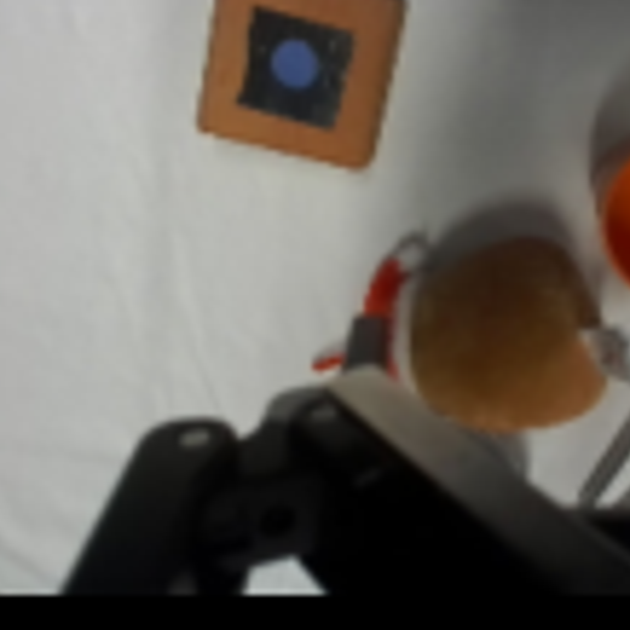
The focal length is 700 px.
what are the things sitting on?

a white cloth

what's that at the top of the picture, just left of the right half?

an orange-brown square with a dark patch and blue dot

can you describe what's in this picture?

a black robot gripper reaches over a white cloth with a rounded brown object, something red beside it, an orange item at the right edge and an orange-brown square with a black patch and blue dot.

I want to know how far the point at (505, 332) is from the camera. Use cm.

From the viewpoint of this photo, the point at (505, 332) is 33.9 cm away.

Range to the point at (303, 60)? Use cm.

From the lens, the point at (303, 60) is about 33.5 cm away.

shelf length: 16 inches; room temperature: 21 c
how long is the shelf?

the shelf is 16 inches long.

